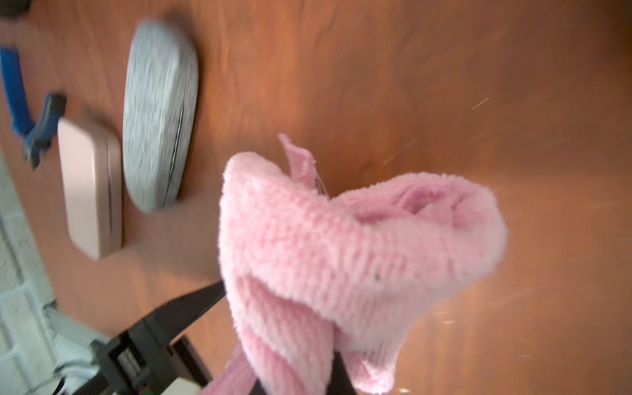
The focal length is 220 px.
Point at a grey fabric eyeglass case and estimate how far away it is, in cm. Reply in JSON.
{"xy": [161, 85], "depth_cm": 17.1}
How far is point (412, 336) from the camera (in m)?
0.170
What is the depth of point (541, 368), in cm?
14.2
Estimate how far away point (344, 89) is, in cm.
14.9
